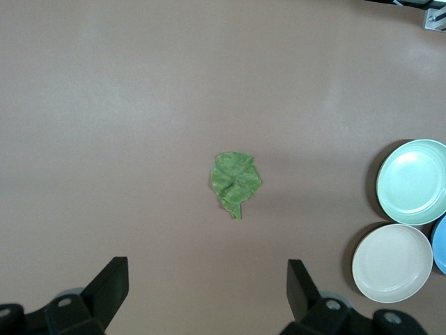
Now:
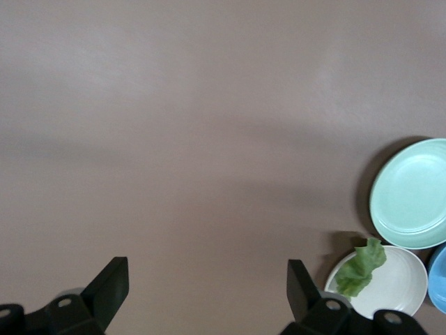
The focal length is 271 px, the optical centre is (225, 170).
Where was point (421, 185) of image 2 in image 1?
[414, 176]
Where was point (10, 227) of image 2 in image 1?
[110, 236]
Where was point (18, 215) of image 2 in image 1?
[115, 226]
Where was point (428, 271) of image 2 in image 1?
[431, 243]
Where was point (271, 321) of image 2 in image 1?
hidden
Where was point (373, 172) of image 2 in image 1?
[375, 170]
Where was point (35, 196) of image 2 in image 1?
[128, 210]
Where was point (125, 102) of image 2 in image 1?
[192, 136]
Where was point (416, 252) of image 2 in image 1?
[420, 227]
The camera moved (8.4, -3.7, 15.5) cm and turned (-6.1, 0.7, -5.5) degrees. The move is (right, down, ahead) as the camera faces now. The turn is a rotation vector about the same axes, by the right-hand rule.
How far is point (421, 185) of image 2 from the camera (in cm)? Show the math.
Same point in image 1: (414, 176)
Lens distortion: small
With the camera's turn undone = (414, 176) rotated by (6.1, -0.7, 5.5) degrees = (409, 165)
Shift in y = 165 - 185 = -20 px
Pixels from centre = 165 - 170 = -5 px
Depth = (focal length × move down - pixels from centre × move ahead) / shift = (271 × (-3.7) - (-5) × 15.5) / (-20) = (-1002.7 - (-77.5)) / (-20) = -925.2 / (-20) = 46.3 cm
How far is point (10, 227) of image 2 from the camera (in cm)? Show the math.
Same point in image 1: (110, 236)
Lens distortion: small
With the camera's turn undone = (110, 236) rotated by (6.1, -0.7, 5.5) degrees = (104, 195)
Shift in x = 104 - 10 = 94 px
Pixels from centre = 104 - 225 = -121 px
Depth = (focal length × move right - pixels from centre × move ahead) / shift = (271 × 8.4 - (-121) × 15.5) / 94 = (2276.4 - (-1875.5)) / 94 = 4151.9 / 94 = 44.2 cm
